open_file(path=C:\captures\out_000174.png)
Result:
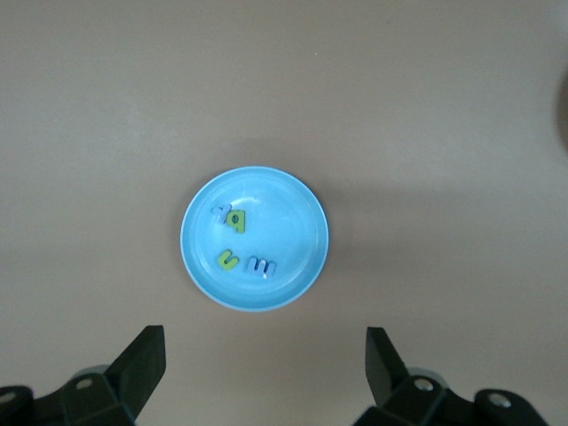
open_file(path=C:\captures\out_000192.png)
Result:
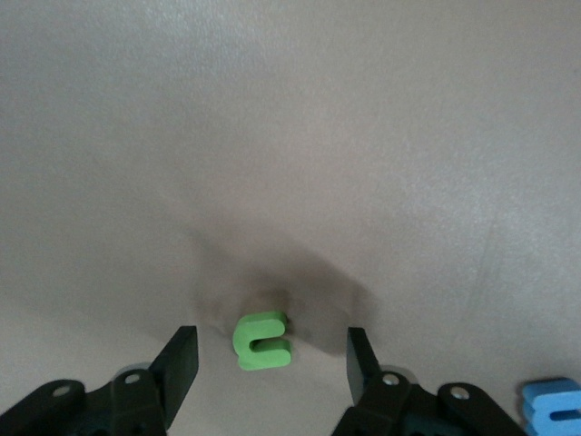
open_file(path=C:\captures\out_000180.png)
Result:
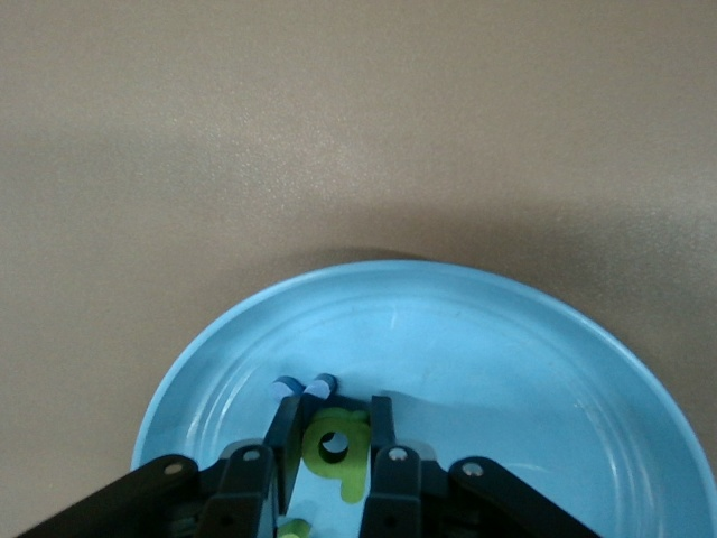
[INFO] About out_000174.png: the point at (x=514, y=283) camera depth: 0.553 metres
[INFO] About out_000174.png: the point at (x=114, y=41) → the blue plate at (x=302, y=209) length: 0.326 metres
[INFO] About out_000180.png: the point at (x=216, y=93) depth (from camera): 0.160 metres
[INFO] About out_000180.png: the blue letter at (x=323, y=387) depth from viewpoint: 0.161 metres
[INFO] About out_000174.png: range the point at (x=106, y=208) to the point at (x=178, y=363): 0.247 metres
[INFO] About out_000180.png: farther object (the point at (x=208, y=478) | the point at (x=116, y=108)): The point at (x=116, y=108)
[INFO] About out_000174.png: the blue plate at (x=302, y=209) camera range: 0.487 metres
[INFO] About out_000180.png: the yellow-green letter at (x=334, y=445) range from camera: 0.158 metres
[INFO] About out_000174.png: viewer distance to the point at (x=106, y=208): 0.463 metres
